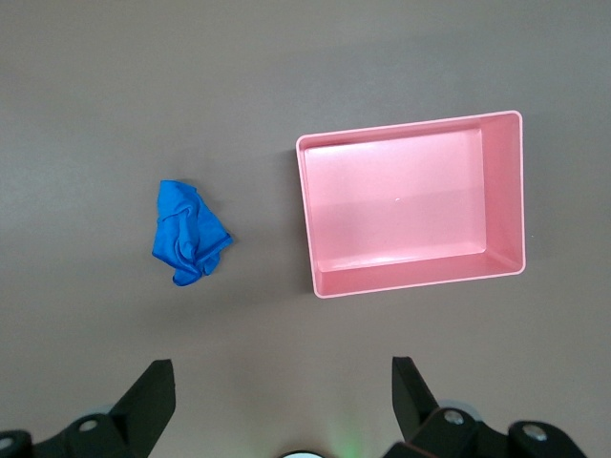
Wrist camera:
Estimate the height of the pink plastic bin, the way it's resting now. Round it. Approx. 7 centimetres.
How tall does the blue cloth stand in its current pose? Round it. Approx. 6 centimetres.
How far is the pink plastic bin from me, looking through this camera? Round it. Approx. 63 centimetres.
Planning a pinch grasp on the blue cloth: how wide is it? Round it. Approx. 11 centimetres.
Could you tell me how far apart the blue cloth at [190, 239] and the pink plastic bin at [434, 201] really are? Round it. Approx. 41 centimetres.
